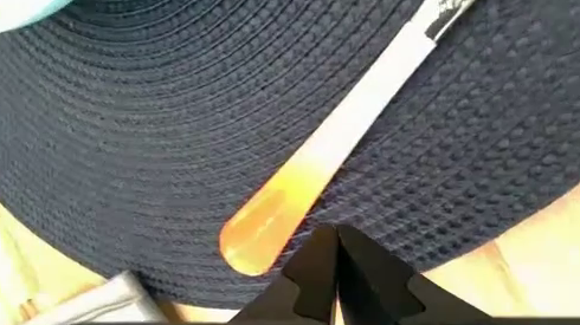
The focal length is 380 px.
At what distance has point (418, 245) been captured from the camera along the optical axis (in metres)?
0.120

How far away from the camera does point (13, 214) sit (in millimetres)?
213

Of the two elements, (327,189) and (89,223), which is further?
(89,223)

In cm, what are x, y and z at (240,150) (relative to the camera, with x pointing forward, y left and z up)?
(14.0, 1.8, 0.4)

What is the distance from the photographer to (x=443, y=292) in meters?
0.065

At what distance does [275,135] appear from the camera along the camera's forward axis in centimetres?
13.3

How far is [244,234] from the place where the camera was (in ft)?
0.474

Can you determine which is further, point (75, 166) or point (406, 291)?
point (75, 166)

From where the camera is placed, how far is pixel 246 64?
134 millimetres

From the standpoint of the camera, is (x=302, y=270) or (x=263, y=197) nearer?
(x=302, y=270)

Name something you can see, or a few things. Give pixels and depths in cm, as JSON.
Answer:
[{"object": "orange-handled utensil", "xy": [334, 164], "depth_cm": 12.6}]

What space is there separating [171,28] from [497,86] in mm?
113

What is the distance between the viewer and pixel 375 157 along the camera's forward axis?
0.123 metres

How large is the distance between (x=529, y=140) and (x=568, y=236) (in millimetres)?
29

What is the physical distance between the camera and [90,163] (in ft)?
0.572

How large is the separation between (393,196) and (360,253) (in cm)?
4.5

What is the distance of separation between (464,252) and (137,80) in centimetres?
13.3

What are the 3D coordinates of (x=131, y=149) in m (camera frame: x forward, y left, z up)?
(0.162, 0.066, 0.005)
